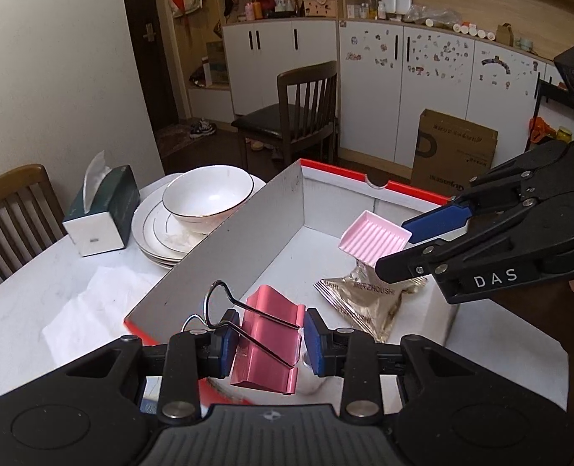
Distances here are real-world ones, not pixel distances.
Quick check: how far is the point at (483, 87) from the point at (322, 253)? 155.8 centimeters
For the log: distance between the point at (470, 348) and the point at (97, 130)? 126.7 centimeters
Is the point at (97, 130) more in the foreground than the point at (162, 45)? yes
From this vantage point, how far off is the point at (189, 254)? 26.1 centimeters
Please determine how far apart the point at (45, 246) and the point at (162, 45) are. 242.4 centimeters
